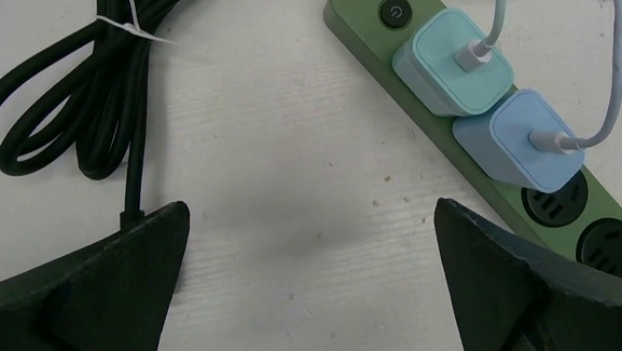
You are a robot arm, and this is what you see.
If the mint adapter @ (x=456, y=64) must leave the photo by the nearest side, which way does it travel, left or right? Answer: right
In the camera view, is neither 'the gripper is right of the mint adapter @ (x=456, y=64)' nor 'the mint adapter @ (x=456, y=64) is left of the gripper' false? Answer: no
